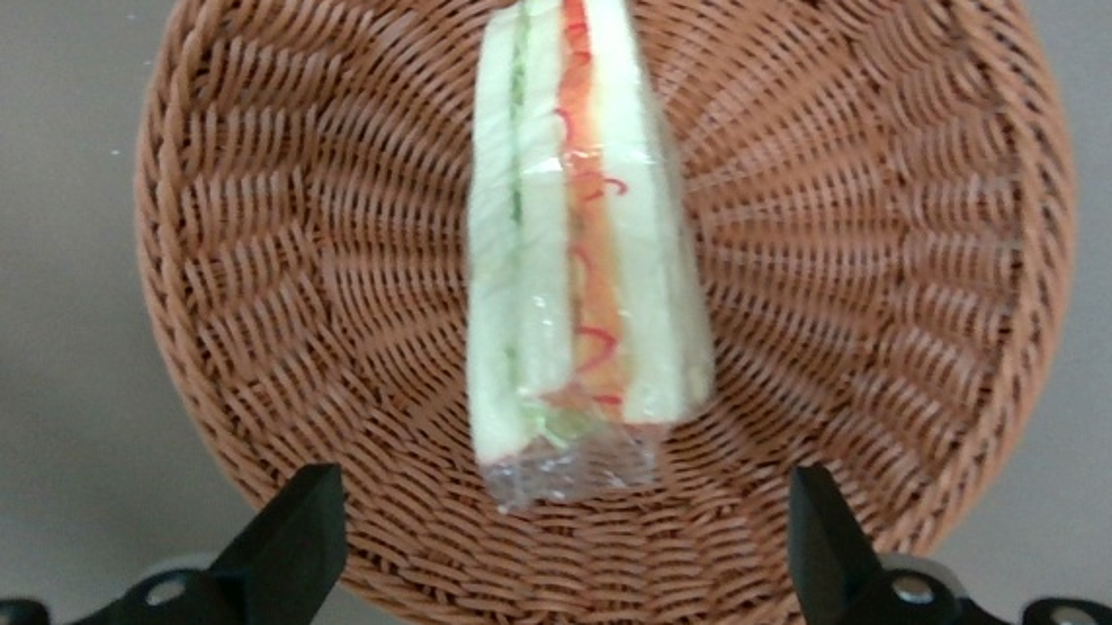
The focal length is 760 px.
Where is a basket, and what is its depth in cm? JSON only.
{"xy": [877, 246], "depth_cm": 26.9}
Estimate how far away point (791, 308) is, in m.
0.27
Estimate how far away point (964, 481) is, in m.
0.24
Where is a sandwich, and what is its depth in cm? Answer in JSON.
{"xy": [575, 226], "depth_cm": 18.3}
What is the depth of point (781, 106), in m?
0.26
